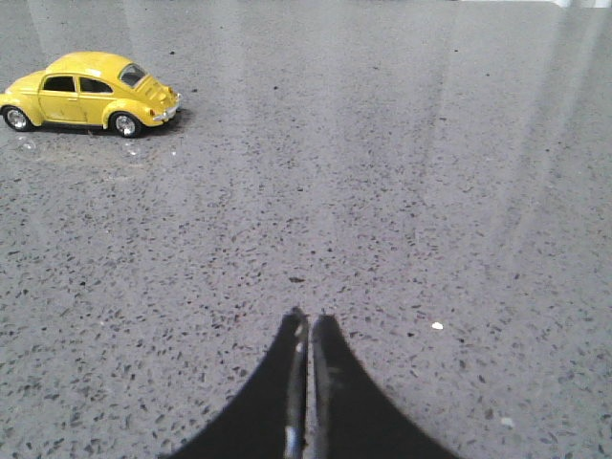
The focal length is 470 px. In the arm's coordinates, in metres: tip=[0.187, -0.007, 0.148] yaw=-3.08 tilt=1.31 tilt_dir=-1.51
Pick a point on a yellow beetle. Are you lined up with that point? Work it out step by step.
Yellow beetle: at (89, 93)
Spot straight below the gripper: (315, 433)
Offset right in the image ≈ -0.127 m
Offset up in the image ≈ 0.197 m
Image right, in the arm's axes = (cos(yaw), sin(yaw)) = (cos(-3.08), sin(-3.08)) = (-0.998, -0.062)
Image up, in the arm's axes = (-sin(yaw), cos(yaw)) = (0.062, -0.998)
Move = offset right * image right + offset up * image up = -0.127 * (-0.998, -0.062) + 0.197 * (0.062, -0.998) = (0.139, -0.189) m
Target = tip + move = (0.187, -0.007) + (0.139, -0.189) = (0.326, -0.196) m
Distance to move = sqrt(0.139^2 + (-0.189)^2) = 0.235 m
Lined up (within 0.02 m)? 0.235 >= 0.02, so no
